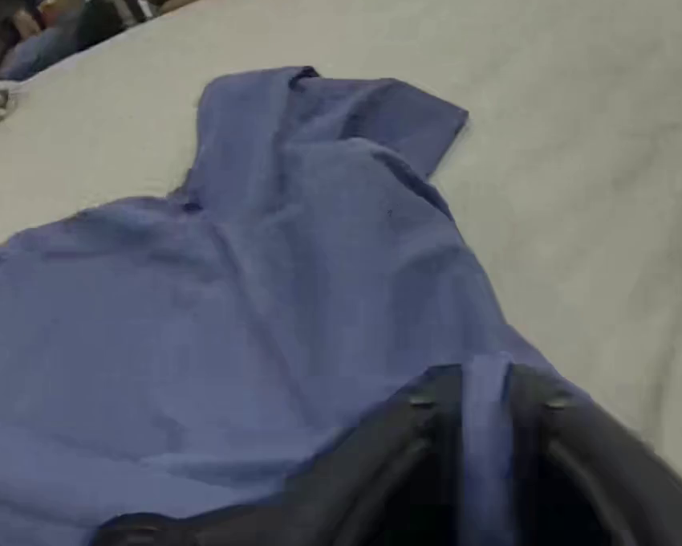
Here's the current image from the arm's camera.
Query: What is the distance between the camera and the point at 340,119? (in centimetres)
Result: Roughly 22.7 centimetres
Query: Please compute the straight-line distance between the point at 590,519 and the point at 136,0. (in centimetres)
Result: Roughly 199.0 centimetres
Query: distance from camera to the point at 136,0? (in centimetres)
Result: Roughly 150.7 centimetres
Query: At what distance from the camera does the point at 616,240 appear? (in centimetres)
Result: Roughly 15.6 centimetres
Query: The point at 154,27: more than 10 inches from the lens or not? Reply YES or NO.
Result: YES
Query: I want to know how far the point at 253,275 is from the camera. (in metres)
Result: Roughly 0.208 metres
